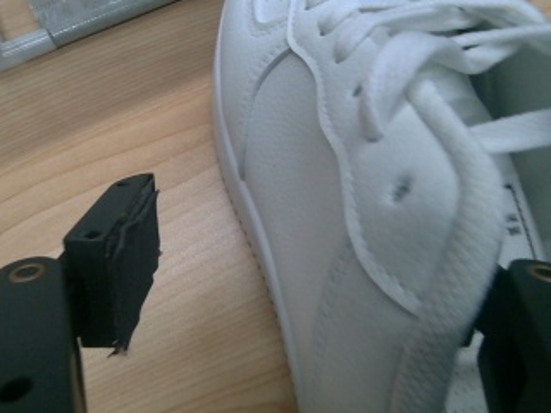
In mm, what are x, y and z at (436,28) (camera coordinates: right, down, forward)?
(42, -47, 101)

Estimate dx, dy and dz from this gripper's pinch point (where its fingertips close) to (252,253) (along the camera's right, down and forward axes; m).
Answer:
(-0.005, 0.025, 0.050)

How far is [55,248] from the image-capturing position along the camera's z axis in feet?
0.501

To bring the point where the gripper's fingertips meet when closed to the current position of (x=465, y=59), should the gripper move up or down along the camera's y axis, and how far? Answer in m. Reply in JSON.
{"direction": "up", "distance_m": 0.029}

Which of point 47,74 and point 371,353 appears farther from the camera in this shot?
point 47,74

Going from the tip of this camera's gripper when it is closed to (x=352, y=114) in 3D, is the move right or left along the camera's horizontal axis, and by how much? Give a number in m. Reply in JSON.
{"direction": "right", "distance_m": 0.022}

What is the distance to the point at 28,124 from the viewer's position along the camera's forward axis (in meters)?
0.173

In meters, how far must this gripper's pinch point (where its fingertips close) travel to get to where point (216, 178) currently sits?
0.066

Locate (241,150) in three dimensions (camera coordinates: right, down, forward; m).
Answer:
(-0.012, -0.020, 0.132)

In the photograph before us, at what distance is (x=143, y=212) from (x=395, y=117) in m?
0.062

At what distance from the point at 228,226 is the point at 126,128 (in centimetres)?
7.1

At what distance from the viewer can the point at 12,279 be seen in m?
0.067

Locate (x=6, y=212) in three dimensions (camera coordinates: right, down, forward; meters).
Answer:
(-0.121, 0.003, 0.157)

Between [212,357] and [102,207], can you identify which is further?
[212,357]

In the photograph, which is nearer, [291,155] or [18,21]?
[291,155]

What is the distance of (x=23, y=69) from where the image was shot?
0.602 feet

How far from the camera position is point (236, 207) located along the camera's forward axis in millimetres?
155

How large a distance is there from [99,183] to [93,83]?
57mm

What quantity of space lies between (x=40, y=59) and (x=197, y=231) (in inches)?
5.10

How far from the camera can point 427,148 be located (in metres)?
0.066

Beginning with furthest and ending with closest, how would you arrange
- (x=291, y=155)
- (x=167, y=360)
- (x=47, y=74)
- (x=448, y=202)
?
(x=47, y=74) → (x=167, y=360) → (x=291, y=155) → (x=448, y=202)

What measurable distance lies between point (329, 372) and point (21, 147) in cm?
17.2

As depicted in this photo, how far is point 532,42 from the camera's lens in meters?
0.094

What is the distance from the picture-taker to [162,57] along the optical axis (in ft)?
0.626

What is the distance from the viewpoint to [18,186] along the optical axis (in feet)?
0.530

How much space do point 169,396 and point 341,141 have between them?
0.115m

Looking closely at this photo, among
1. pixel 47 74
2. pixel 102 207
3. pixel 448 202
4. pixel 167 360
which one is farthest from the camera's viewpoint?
pixel 47 74
